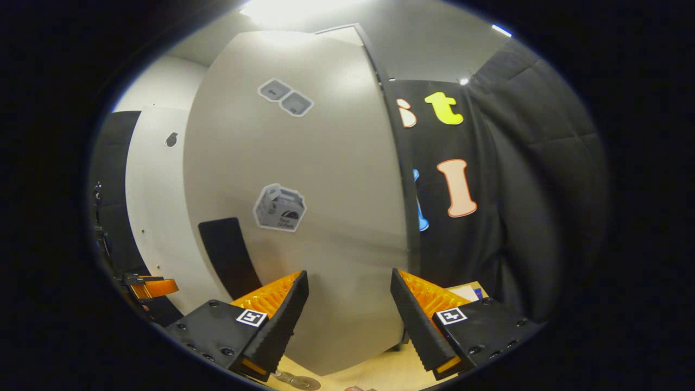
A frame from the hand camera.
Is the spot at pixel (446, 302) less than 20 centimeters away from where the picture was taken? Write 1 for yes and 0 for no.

1

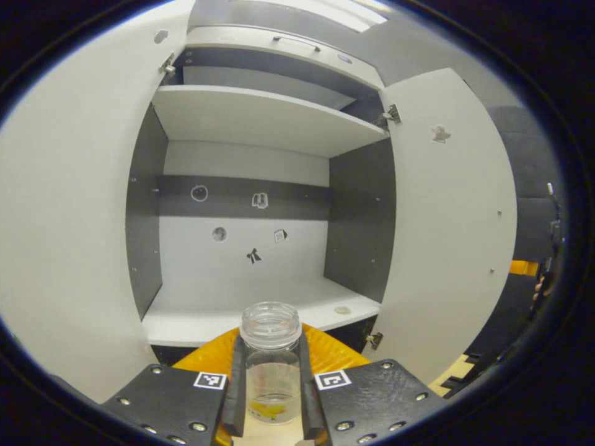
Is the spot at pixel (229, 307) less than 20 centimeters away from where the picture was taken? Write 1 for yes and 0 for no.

0

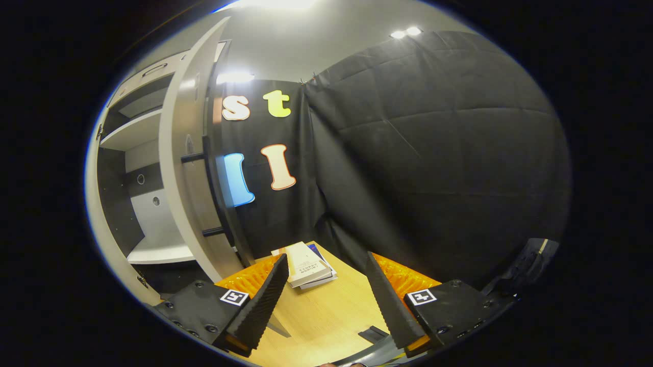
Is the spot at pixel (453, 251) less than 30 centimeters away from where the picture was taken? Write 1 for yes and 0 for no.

0

